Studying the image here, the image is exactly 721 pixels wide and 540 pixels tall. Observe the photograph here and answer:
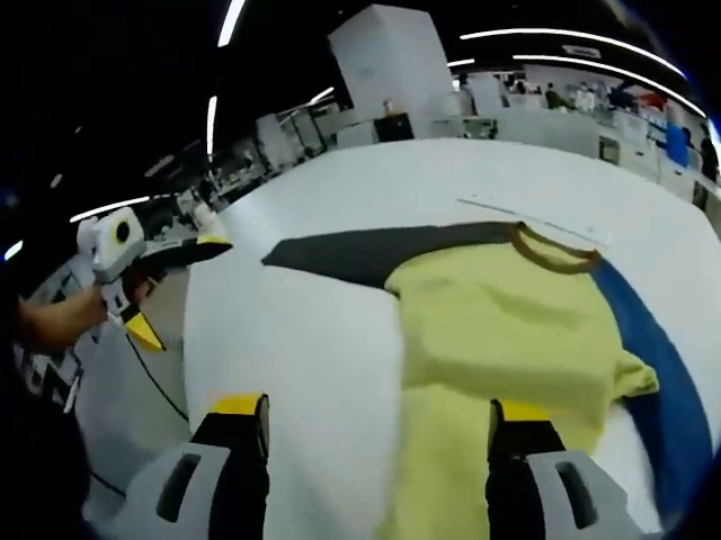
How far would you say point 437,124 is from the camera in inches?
87.65

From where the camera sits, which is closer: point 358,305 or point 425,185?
point 358,305

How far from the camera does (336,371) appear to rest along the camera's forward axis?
21.8 cm

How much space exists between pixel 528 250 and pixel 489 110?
228.5cm

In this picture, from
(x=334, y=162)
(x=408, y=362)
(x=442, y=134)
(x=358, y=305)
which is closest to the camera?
(x=408, y=362)

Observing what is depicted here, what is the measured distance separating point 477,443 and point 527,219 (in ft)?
1.061

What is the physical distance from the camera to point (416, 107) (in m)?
2.184

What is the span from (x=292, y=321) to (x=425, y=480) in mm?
238

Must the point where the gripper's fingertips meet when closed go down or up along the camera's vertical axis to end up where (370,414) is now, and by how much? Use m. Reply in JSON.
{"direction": "down", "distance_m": 0.047}

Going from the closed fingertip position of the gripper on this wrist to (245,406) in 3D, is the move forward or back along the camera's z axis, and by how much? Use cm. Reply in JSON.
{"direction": "back", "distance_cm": 4.3}

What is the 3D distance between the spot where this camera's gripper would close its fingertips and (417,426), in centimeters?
5.4

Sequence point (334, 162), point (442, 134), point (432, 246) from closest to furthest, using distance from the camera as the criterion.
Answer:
1. point (432, 246)
2. point (334, 162)
3. point (442, 134)

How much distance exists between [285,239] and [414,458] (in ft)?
1.624

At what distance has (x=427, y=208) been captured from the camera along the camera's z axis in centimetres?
40.7

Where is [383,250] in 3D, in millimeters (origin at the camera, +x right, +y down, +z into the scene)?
(15, -55, 338)

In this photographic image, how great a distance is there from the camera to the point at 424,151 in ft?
2.406

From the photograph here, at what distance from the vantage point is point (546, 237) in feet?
0.865

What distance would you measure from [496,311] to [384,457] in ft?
0.511

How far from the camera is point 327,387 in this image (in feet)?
0.682

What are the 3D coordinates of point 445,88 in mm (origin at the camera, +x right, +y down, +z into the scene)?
(837, -2327, 1954)

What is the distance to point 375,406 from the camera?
181mm

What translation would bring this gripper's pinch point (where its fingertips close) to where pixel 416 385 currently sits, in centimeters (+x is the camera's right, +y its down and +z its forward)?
(2.2, 2.0, 4.7)

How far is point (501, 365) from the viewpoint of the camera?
15.0 centimetres

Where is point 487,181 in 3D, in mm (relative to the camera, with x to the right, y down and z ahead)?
(242, -228, 431)

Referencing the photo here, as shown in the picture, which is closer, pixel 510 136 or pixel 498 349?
pixel 498 349

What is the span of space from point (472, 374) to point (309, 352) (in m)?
0.169

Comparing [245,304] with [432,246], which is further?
[245,304]
